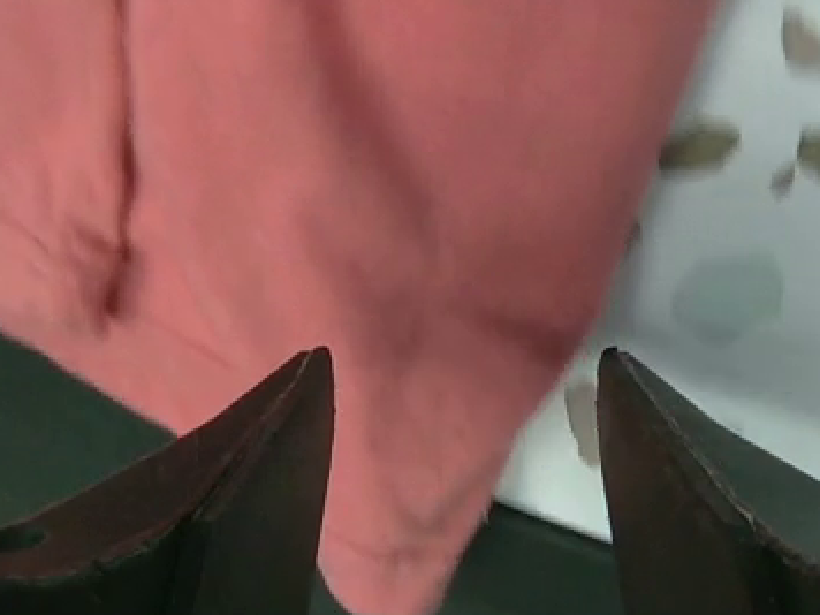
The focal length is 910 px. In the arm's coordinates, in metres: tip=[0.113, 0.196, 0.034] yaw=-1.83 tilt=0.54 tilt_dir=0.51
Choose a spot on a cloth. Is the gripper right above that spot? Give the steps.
Cloth: at (231, 31)
Spot straight below the gripper: (512, 300)
Gap right in the picture ≈ -0.056 m
Gap up in the picture ≈ 0.045 m
Picture right, in the arm's axes = (cos(yaw), sin(yaw)) = (cos(-1.83), sin(-1.83)) = (-0.256, -0.967)
Picture up, in the arm's axes = (-sin(yaw), cos(yaw)) = (0.967, -0.256)
Move = gap right * picture right + gap up * picture up = -0.056 * (-0.256, -0.967) + 0.045 * (0.967, -0.256) = (0.058, 0.043) m
Goal = tip + move = (0.113, 0.196) + (0.058, 0.043) = (0.171, 0.239) m
Distance to move = sqrt(0.058^2 + 0.043^2) = 0.072 m
Lined up (within 0.02 m)? 0.072 >= 0.02, so no
